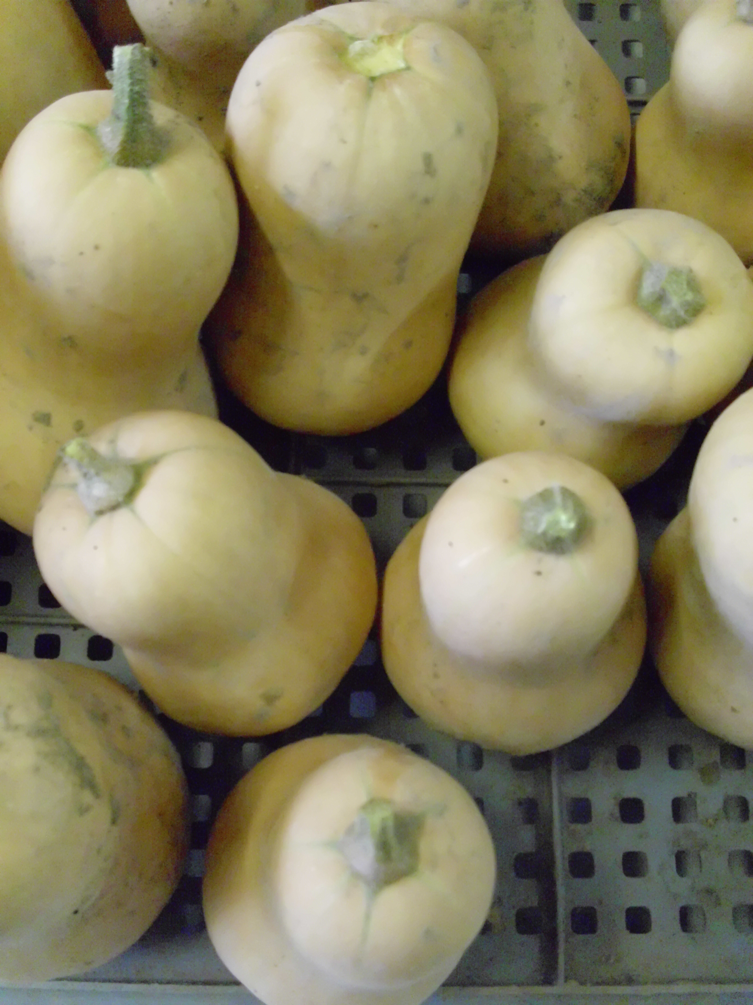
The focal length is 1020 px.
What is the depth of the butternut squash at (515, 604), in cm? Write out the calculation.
Endpoints: (517, 452), (517, 755)
True size ≈ 11.2 cm
Size in the image = 755 - 452 = 303 px
Distance from the camera = focal length * true size / size in the image = 1020 * 11.2 / 303 = 37.7 cm
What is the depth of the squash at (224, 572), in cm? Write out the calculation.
Endpoints: (52, 475), (352, 662)
True size ≈ 13.0 cm
Size in the image = sqrt((352 - 52)^2 + (662 - 475)^2) = 354 px
Distance from the camera = focal length * true size / size in the image = 1020 * 13.0 / 354 = 37.5 cm
